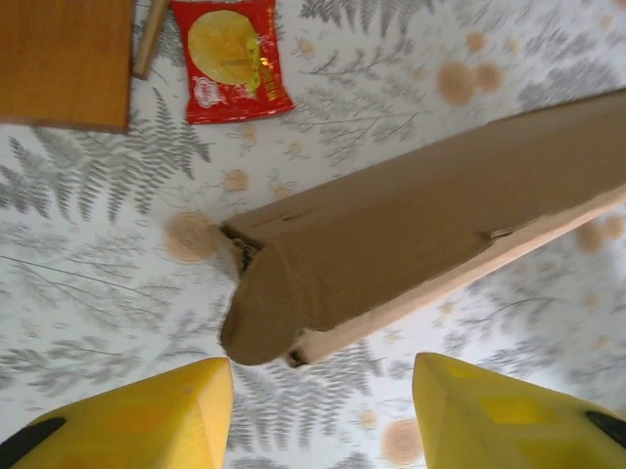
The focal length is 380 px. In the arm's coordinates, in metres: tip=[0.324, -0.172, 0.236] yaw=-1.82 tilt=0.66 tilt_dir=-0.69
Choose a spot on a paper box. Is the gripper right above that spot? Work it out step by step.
Paper box: pixel (337, 259)
Spot straight below the gripper: (236, 315)
Gap right in the picture ≈ 0.015 m
Gap up in the picture ≈ 0.030 m
Picture right, in the arm's axes = (cos(yaw), sin(yaw)) = (cos(-1.82), sin(-1.82)) = (-0.247, -0.969)
Picture up, in the arm's axes = (-sin(yaw), cos(yaw)) = (0.969, -0.247)
Move = gap right * picture right + gap up * picture up = 0.015 * (-0.247, -0.969) + 0.030 * (0.969, -0.247) = (0.025, -0.022) m
Target = tip + move = (0.324, -0.172) + (0.025, -0.022) = (0.349, -0.194) m
Length of the move = sqrt(0.025^2 + (-0.022)^2) = 0.033 m
Lined up (within 0.02 m)? 0.033 >= 0.02, so no
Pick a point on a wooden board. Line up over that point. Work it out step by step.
Wooden board: pixel (66, 49)
Spot straight below the gripper: (236, 315)
Gap right in the picture ≈ -0.124 m
Gap up in the picture ≈ 0.189 m
Picture right, in the arm's axes = (cos(yaw), sin(yaw)) = (cos(-1.82), sin(-1.82)) = (-0.247, -0.969)
Picture up, in the arm's axes = (-sin(yaw), cos(yaw)) = (0.969, -0.247)
Move = gap right * picture right + gap up * picture up = -0.124 * (-0.247, -0.969) + 0.189 * (0.969, -0.247) = (0.214, 0.073) m
Target = tip + move = (0.324, -0.172) + (0.214, 0.073) = (0.538, -0.099) m
Length of the move = sqrt(0.214^2 + 0.073^2) = 0.226 m
Lined up before the move (within 0.02 m)? 0.226 >= 0.02, so no
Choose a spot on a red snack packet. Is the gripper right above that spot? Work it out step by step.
Red snack packet: pixel (229, 38)
Spot straight below the gripper: (236, 315)
Gap right in the picture ≈ -0.011 m
Gap up in the picture ≈ 0.217 m
Picture right, in the arm's axes = (cos(yaw), sin(yaw)) = (cos(-1.82), sin(-1.82)) = (-0.247, -0.969)
Picture up, in the arm's axes = (-sin(yaw), cos(yaw)) = (0.969, -0.247)
Move = gap right * picture right + gap up * picture up = -0.011 * (-0.247, -0.969) + 0.217 * (0.969, -0.247) = (0.213, -0.043) m
Target = tip + move = (0.324, -0.172) + (0.213, -0.043) = (0.537, -0.215) m
Length of the move = sqrt(0.213^2 + (-0.043)^2) = 0.217 m
Lined up (within 0.02 m)? 0.217 >= 0.02, so no
